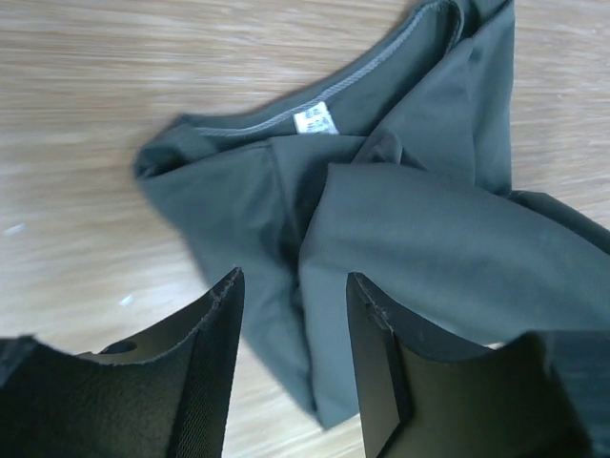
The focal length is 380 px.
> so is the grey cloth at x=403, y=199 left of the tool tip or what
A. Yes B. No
B
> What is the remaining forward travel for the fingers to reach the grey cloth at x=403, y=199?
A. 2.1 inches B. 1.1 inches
A
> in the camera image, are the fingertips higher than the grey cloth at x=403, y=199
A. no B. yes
A
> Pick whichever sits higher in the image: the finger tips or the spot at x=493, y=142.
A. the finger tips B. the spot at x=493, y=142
B
